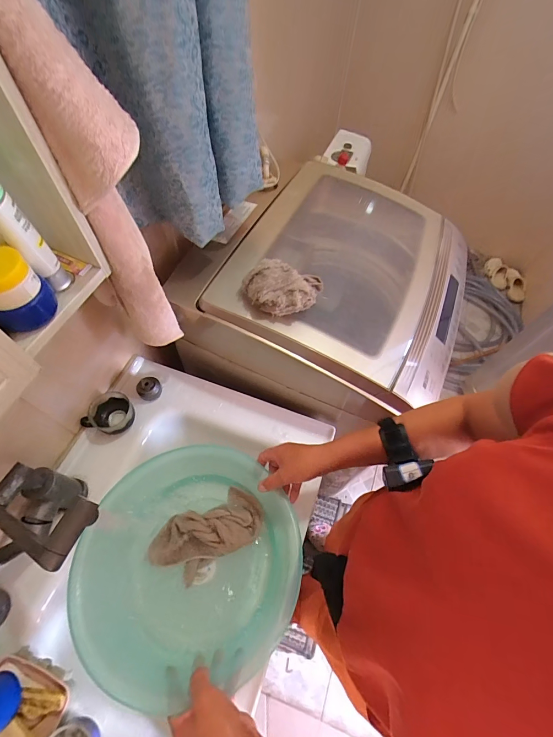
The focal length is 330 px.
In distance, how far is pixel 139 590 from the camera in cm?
51.0

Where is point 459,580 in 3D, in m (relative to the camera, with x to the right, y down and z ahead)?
(0.122, 0.142, 0.219)

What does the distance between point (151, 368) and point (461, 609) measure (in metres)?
0.67

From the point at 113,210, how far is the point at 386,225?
0.64 meters

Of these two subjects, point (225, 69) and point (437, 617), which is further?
point (225, 69)

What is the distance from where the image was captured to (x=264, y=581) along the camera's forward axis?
52.2 centimetres

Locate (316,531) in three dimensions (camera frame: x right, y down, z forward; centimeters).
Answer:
(15.5, 62.6, 125.0)

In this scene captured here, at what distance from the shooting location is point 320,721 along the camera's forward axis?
994 millimetres

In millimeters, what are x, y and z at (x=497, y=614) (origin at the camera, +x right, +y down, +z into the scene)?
(129, 144, 190)

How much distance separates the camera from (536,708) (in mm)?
160

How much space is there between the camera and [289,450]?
0.51m

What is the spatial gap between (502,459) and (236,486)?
456 millimetres

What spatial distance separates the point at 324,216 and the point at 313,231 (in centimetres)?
4.4

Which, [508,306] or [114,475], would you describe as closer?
[114,475]

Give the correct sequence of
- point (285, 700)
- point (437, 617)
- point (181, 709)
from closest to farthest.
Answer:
point (437, 617)
point (181, 709)
point (285, 700)

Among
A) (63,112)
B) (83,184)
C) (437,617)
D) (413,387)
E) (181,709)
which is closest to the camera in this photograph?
(437,617)

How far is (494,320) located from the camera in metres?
1.83

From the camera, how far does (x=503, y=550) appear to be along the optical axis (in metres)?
0.20

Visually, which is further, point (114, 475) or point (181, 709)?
point (114, 475)

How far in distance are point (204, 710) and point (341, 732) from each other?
98.4 centimetres

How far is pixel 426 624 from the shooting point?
0.740 feet

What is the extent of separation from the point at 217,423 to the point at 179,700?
0.41 meters

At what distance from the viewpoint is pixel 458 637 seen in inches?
7.96
